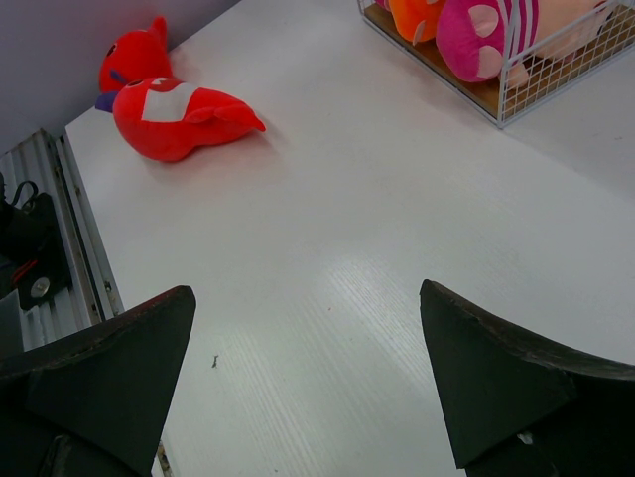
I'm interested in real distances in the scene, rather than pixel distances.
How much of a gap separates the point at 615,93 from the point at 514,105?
0.10 meters

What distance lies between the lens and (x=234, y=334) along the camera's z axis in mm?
388

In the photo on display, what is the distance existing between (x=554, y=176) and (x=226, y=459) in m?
0.39

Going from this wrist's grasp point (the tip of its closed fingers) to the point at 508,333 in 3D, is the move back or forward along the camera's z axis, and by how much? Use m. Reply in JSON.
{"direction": "back", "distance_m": 0.058}

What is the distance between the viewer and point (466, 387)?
10.2cm

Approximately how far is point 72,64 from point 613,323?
834mm

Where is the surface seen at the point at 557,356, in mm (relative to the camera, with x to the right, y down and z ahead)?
(47, 23, 77)

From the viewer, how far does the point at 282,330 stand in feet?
1.23

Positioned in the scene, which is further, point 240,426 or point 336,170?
point 336,170

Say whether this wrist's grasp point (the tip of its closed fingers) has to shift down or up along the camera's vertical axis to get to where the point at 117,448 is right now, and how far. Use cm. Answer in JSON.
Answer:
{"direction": "down", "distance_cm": 3.0}

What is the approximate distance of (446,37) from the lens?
0.37 meters

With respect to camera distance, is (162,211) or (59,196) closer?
(162,211)

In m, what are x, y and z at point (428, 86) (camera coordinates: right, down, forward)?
(0.130, -0.185, 0.467)

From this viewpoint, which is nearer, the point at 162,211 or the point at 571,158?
the point at 571,158

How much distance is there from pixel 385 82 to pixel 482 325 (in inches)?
17.93

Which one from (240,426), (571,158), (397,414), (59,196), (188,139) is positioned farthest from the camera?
(59,196)

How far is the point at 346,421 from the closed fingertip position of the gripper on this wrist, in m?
0.21

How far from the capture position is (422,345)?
0.33m

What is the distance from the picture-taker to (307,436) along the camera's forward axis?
321mm

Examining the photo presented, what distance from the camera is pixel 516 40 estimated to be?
1.154ft

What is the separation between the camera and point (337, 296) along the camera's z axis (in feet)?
1.22

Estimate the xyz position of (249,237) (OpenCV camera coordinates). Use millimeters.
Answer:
(-78, -5, 441)

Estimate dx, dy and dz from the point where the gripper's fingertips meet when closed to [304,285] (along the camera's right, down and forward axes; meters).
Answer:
(-0.010, 0.025, 0.241)

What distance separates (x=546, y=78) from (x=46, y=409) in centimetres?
46.0

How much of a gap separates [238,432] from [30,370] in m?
0.30

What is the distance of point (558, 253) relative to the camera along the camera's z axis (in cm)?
32.9

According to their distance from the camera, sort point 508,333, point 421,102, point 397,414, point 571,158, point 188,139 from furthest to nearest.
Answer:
1. point 188,139
2. point 421,102
3. point 571,158
4. point 397,414
5. point 508,333
